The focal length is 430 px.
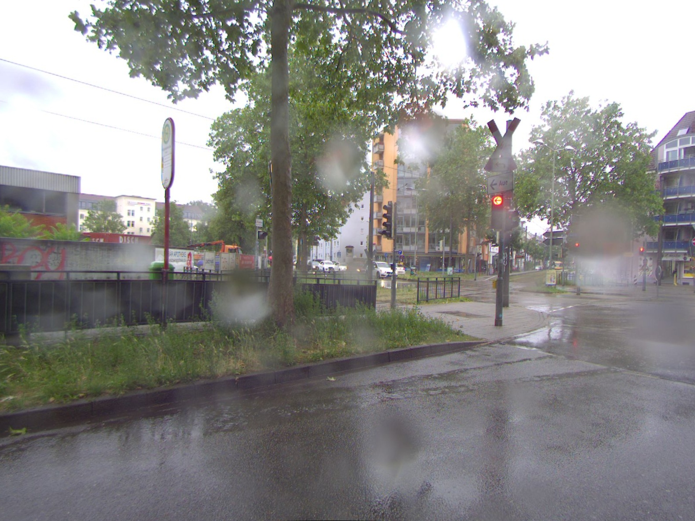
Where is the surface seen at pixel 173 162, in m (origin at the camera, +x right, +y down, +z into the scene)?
(-3.00, -1.63, 7.27)

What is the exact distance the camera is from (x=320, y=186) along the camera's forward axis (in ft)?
99.3

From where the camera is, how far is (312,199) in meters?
33.4

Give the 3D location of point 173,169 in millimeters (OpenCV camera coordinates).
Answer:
(-2994, -1499, 7256)

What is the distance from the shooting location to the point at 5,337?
5.75 m

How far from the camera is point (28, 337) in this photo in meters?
5.29

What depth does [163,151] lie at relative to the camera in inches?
288

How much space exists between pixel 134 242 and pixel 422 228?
53.2 meters

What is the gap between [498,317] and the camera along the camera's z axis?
1173 centimetres

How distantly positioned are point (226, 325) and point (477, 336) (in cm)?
504

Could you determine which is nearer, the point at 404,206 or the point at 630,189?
the point at 630,189

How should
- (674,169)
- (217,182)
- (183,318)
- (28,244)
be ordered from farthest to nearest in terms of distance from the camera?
(674,169)
(217,182)
(28,244)
(183,318)

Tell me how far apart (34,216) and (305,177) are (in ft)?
46.3

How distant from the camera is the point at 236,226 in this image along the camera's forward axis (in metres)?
55.3

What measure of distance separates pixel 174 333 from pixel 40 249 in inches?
468

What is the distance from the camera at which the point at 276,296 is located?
6948 mm

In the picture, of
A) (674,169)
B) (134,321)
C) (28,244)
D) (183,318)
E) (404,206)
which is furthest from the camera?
(404,206)

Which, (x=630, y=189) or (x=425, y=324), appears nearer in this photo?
(x=425, y=324)

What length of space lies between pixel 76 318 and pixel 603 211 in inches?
1474

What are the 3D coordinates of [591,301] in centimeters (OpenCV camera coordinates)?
(938, 150, 1674)

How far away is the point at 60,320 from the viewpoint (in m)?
5.47

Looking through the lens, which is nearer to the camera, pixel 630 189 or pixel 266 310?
pixel 266 310

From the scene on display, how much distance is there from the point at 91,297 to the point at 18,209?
16654mm
